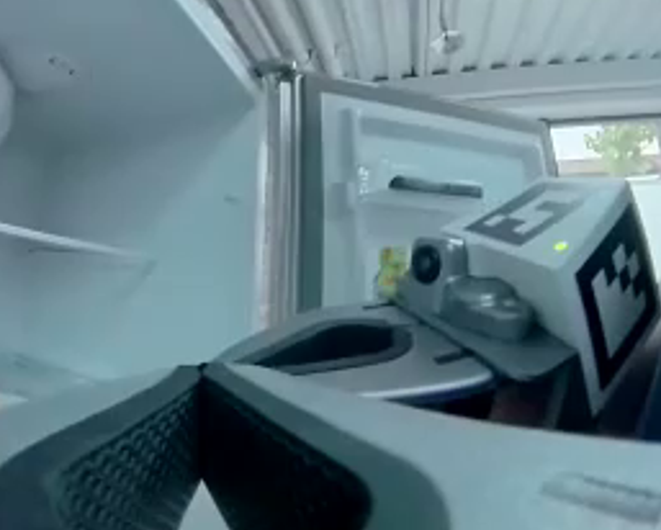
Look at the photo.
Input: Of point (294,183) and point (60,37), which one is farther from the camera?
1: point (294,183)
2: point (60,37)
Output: 1
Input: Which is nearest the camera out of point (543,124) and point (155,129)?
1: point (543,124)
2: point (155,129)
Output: 2
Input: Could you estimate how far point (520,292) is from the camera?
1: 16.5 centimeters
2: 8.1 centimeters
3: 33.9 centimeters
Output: 1
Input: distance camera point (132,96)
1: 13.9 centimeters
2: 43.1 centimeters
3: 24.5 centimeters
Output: 2
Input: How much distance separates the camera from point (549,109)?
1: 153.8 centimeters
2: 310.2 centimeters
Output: 2
